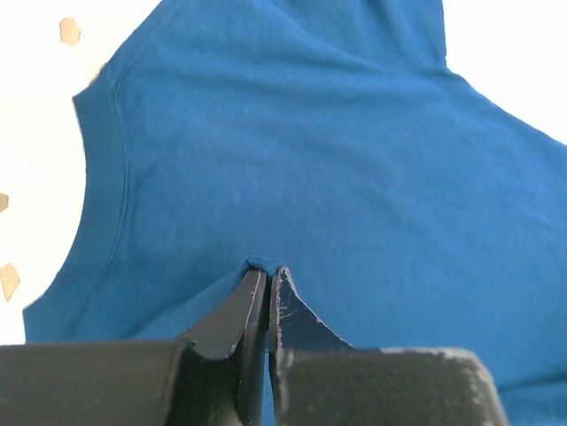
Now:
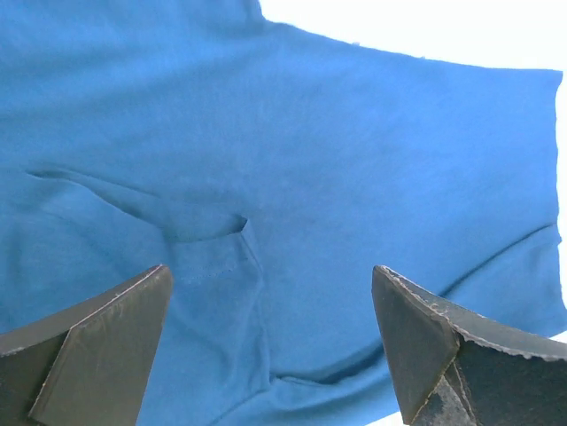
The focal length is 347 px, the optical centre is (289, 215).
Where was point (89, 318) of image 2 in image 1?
on the gripper
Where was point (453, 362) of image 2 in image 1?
on the gripper
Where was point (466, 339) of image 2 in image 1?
on the gripper
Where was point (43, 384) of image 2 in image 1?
on the gripper
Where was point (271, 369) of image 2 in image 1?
out of view
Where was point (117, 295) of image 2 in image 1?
on the gripper
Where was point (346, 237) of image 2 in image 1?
hidden
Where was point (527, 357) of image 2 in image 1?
on the gripper
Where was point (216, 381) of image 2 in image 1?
out of view
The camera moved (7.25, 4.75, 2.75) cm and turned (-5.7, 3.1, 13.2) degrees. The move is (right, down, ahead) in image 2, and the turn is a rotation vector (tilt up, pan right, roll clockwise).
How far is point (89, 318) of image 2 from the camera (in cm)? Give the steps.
In image 1: it moves with the camera, so can't triangulate
Depth ≈ 8.8 cm
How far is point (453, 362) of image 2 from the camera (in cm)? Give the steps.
In image 1: it moves with the camera, so can't triangulate
Depth ≈ 7.7 cm
